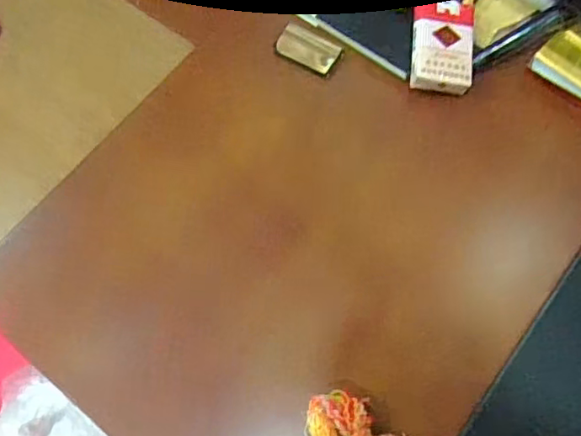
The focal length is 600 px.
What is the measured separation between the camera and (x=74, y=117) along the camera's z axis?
63.07 inches

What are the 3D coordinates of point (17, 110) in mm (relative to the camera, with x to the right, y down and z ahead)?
(-734, -288, 1599)

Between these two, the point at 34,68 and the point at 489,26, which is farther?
the point at 34,68

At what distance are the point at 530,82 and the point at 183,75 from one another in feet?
1.098

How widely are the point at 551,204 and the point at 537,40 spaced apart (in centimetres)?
15.5

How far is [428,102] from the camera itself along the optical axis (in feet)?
1.882

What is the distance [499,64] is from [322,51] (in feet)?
0.556

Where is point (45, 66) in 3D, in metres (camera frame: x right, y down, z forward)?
(-0.658, -0.409, 1.602)

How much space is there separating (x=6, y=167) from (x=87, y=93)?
11.39 inches

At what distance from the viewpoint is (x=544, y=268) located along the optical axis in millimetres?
519

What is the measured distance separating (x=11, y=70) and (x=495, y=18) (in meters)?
1.407

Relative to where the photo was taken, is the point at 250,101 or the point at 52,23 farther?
the point at 52,23

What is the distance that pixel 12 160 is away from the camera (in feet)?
5.179

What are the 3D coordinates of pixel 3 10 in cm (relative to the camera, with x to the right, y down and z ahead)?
(-77.3, -55.9, 160.5)

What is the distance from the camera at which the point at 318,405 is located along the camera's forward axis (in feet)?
1.468

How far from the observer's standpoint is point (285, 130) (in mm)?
569

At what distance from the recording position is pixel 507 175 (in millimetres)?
552

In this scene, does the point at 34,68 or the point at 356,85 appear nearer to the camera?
the point at 356,85

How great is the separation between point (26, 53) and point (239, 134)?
50.30 inches

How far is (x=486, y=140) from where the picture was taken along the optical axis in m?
0.561

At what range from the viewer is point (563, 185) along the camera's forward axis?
537 millimetres
